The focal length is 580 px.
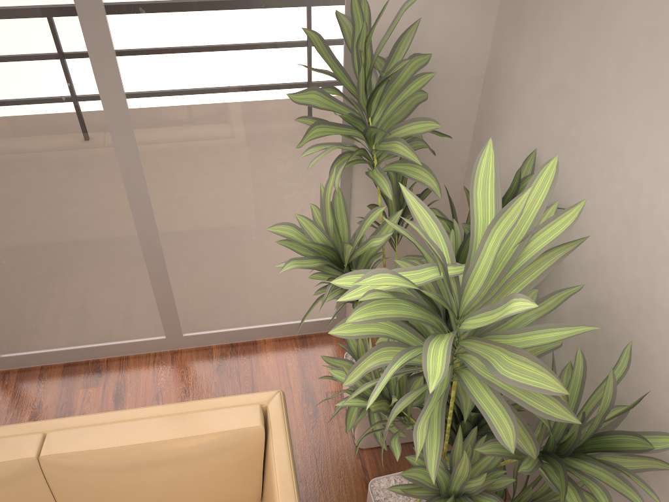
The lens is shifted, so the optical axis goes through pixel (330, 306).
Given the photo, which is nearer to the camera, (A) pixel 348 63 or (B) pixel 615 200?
(B) pixel 615 200

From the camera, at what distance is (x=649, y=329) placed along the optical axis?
171cm

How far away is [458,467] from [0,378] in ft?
9.28

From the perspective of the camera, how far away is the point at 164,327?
3337 millimetres

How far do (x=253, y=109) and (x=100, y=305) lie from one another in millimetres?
1403

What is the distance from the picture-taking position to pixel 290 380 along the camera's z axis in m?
3.35

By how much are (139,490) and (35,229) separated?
1394mm

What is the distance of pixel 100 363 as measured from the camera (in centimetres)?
341

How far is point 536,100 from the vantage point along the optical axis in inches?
86.6

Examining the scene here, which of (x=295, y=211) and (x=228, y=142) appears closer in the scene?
(x=228, y=142)

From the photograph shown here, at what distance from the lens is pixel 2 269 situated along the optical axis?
113 inches

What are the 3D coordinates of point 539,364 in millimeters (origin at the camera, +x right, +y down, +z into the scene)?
(408, 112, 1127)

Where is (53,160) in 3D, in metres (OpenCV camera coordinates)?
(-1.21, -0.64, 2.53)

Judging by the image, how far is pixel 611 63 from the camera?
1750mm

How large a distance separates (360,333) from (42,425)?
4.64ft

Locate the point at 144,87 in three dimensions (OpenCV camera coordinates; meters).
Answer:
(-0.77, -0.91, 2.38)

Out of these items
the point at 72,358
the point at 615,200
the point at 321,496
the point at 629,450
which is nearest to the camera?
the point at 629,450

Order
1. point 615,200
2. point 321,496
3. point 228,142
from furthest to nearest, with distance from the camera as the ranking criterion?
point 321,496
point 228,142
point 615,200

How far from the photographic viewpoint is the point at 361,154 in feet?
7.17

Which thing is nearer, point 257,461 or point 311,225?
point 311,225

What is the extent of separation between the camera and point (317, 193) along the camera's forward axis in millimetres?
2887

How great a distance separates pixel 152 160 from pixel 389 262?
1.40m

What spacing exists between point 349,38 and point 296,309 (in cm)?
168
